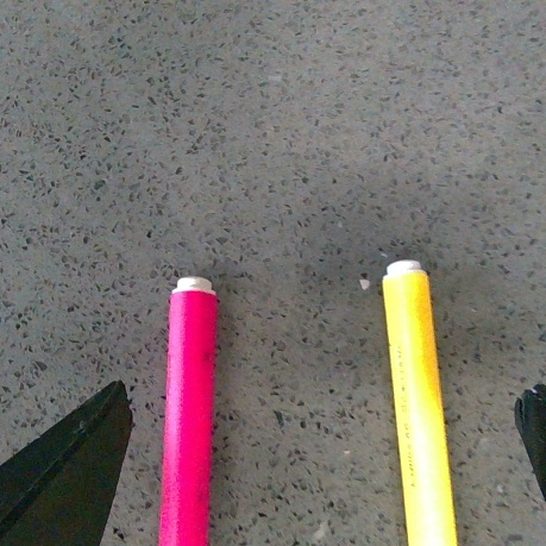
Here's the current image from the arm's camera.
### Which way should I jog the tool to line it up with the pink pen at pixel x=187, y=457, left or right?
left

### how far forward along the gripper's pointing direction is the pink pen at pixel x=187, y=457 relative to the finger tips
around 2 centimeters

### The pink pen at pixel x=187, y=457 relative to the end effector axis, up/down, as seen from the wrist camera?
down 4 centimeters

